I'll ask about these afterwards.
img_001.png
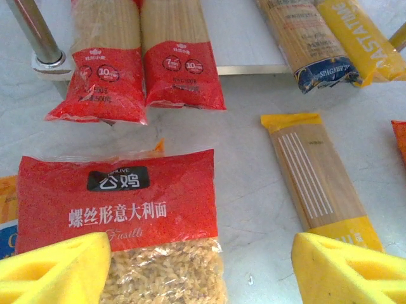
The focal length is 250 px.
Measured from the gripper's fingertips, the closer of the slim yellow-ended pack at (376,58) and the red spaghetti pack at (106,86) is the red spaghetti pack.
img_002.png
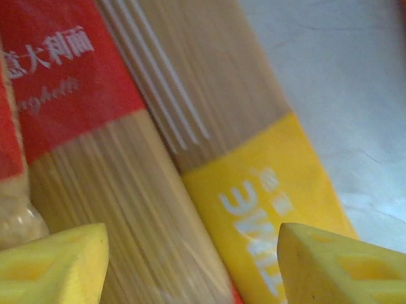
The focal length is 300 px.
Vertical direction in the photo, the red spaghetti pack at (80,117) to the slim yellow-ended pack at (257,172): down.
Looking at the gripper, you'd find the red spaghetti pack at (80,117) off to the left in this shot.
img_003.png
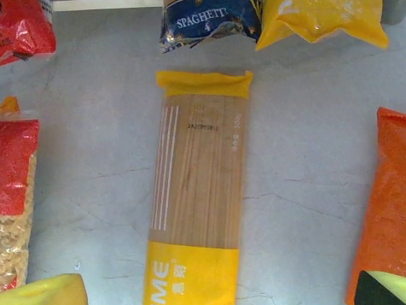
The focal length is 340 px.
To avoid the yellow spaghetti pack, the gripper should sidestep right.
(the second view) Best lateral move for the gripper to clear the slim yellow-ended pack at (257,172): left.
